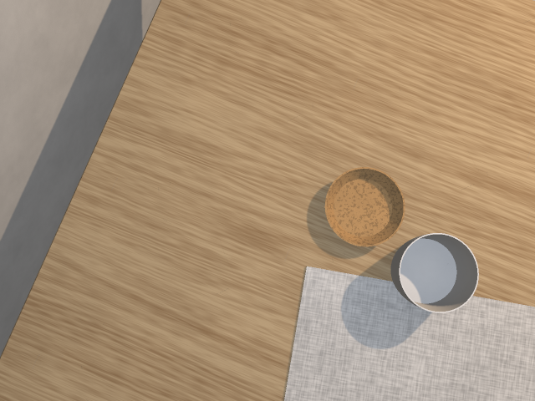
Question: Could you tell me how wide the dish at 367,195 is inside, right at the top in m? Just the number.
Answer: 0.084

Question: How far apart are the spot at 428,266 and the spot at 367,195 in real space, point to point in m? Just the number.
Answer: 0.104

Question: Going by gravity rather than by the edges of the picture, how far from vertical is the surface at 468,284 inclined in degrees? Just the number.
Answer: 2

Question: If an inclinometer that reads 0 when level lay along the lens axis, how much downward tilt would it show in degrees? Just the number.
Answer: 84

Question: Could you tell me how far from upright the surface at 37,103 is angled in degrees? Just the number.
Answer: 0

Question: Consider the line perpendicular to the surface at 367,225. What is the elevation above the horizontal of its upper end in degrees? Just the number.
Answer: 90

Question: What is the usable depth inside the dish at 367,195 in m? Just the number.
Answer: 0.013

